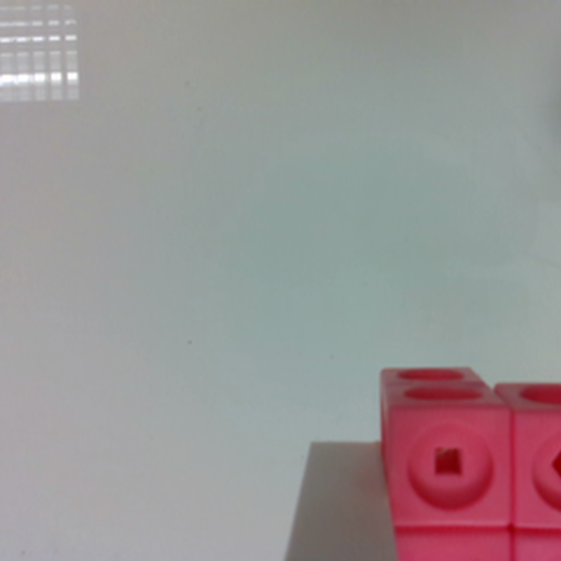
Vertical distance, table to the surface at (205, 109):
0.0 cm
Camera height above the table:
30.7 cm
